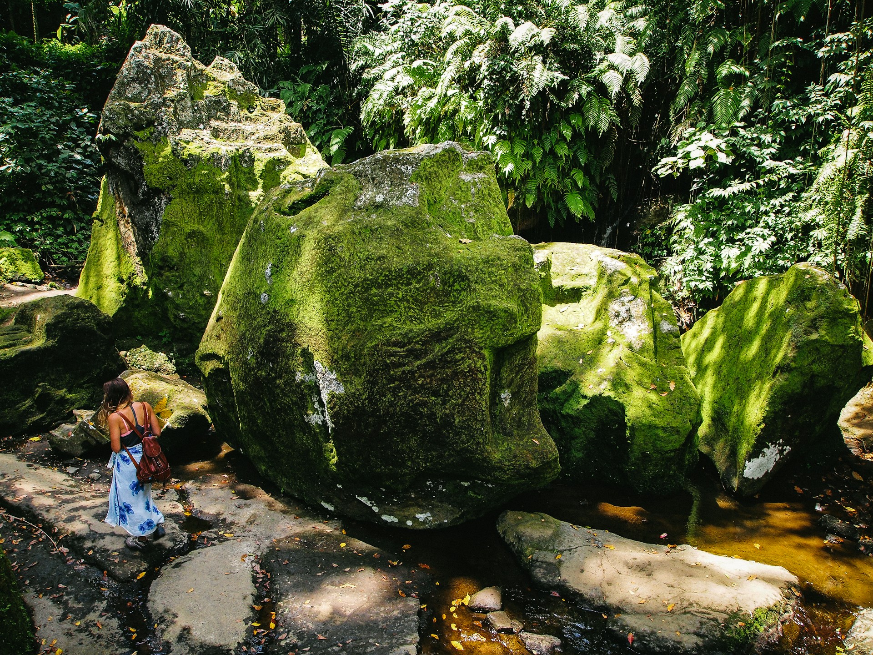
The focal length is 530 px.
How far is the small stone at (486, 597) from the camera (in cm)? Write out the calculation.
Edges: (468, 601), (501, 601)
Real size: about 21.1 cm
Size in the image = 501 - 468 = 33 px
Distance = focal length * real size / size in the image = 530 * 21.1 / 33 = 338.9 cm
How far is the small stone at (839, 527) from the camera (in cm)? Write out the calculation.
Edges: (819, 519), (860, 536)
Real size: about 36.8 cm
Size in the image = sqrt((860 - 819)^2 + (536 - 519)^2) = 44 px
Distance = focal length * real size / size in the image = 530 * 36.8 / 44 = 443.3 cm
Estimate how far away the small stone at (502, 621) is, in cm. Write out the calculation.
Edges: (488, 612), (518, 632)
Real size: about 22.0 cm
Size in the image = sqrt((518 - 488)^2 + (632 - 612)^2) = 36 px
Distance = focal length * real size / size in the image = 530 * 22.0 / 36 = 323.9 cm
